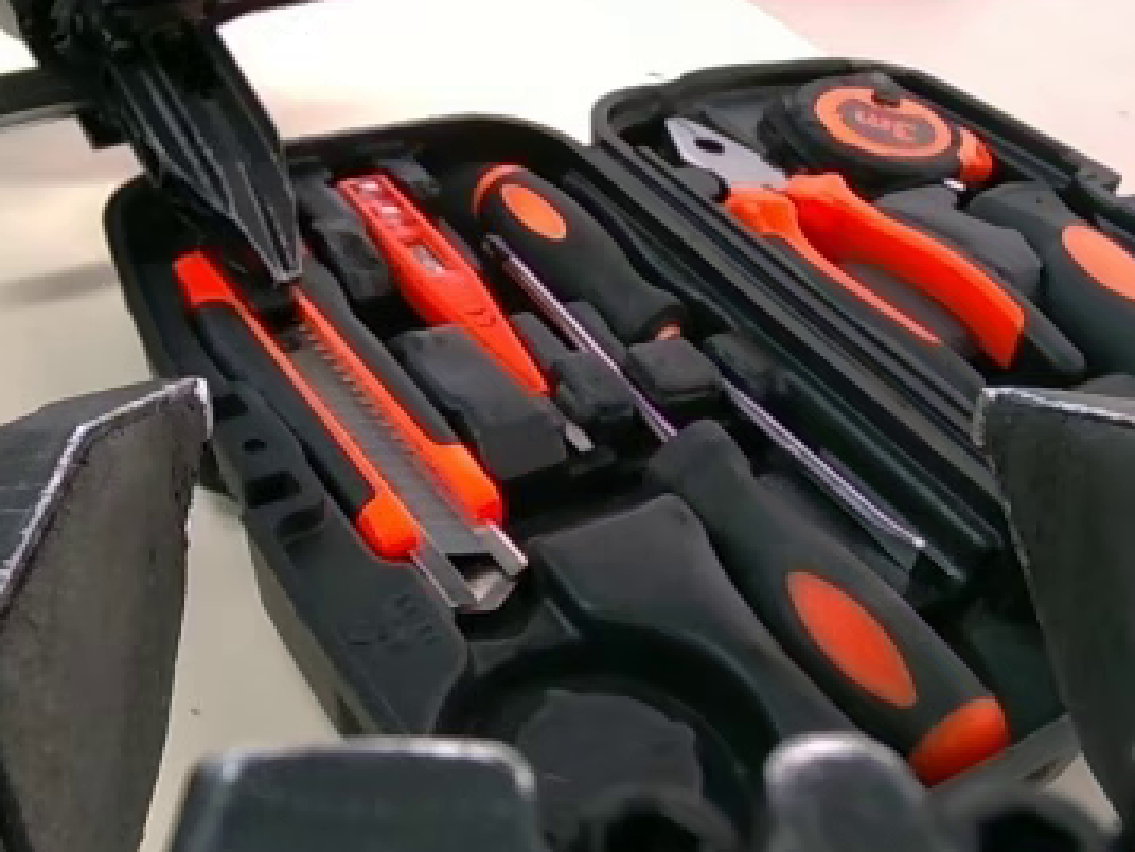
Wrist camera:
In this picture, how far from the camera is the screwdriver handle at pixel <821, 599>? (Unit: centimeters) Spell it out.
twenty-four centimetres
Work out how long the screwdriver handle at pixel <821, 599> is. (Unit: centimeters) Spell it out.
nine centimetres
